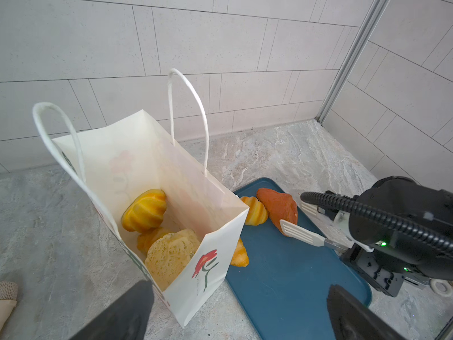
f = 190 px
### Say whether the orange-brown loaf at column 279, row 203 is less than 800mm from the pincer tips. Return a boolean.
true

### In the direction the gripper is pointing, how far off is the ribbed yellow roll at column 256, row 216 (millimetres)? Number only.
312

### how much left or right till im lined up with the ribbed yellow roll at column 256, row 216
Give it in millimetres. Number only. Use signs: + is left.
-43

